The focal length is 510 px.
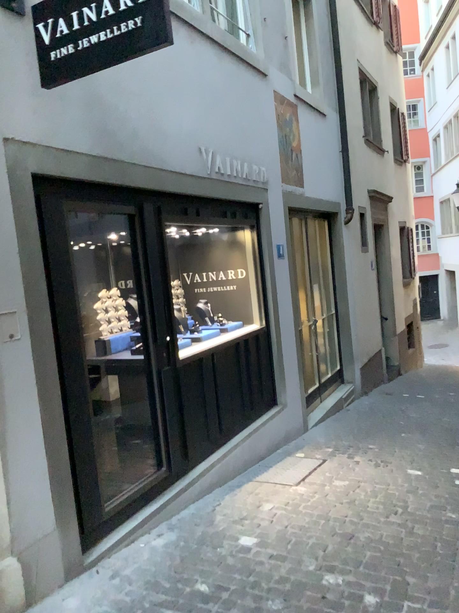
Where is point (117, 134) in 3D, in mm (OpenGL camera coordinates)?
(-700, 1041, -3219)

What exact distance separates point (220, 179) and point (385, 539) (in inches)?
117

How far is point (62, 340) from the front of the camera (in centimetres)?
278

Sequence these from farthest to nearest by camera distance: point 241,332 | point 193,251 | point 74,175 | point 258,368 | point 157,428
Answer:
point 258,368
point 241,332
point 193,251
point 157,428
point 74,175

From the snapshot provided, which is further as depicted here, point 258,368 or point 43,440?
point 258,368

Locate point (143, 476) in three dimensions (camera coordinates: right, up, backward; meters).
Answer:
(-0.57, -1.17, -3.40)

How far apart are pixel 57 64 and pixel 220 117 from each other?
2.16m

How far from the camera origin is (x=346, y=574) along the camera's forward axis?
2637 millimetres

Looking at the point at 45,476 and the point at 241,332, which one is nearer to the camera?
the point at 45,476

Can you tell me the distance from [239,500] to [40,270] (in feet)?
7.12

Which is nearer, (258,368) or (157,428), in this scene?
(157,428)

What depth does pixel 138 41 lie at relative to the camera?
7.19 feet

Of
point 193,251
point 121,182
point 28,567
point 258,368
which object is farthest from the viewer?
point 258,368

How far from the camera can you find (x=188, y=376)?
13.0 feet

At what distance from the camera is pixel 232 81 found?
15.3ft

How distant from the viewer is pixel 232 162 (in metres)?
4.59

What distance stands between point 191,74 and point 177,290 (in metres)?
1.73

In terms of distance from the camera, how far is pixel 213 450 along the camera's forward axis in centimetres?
416

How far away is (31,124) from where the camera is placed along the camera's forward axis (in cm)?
262

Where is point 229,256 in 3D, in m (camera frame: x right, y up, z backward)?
(0.01, 0.39, -4.57)

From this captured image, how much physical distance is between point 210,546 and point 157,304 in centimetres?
162

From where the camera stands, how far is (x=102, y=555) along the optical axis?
113 inches

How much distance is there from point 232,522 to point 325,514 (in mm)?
624
